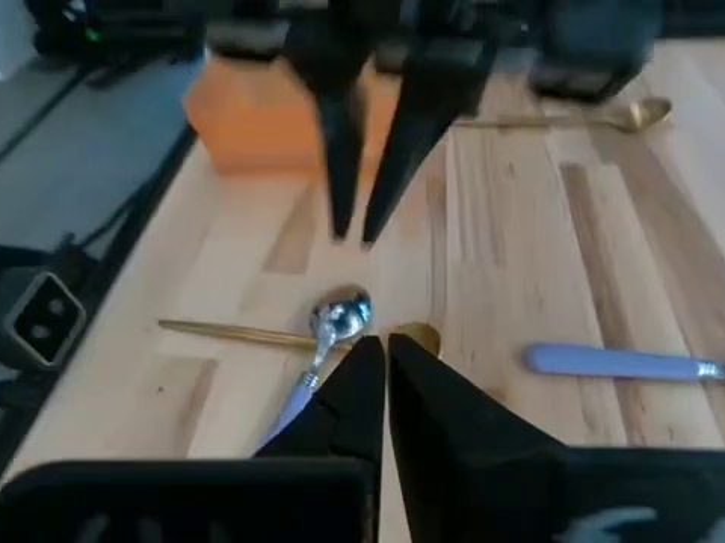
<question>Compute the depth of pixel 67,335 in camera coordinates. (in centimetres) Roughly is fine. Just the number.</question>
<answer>29</answer>
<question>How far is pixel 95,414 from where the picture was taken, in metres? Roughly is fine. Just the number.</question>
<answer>0.27</answer>
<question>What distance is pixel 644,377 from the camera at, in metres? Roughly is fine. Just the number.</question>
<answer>0.27</answer>
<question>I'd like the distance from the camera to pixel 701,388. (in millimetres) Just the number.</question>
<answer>266</answer>
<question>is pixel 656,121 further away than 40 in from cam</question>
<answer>no</answer>
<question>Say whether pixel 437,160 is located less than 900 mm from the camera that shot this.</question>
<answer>yes</answer>
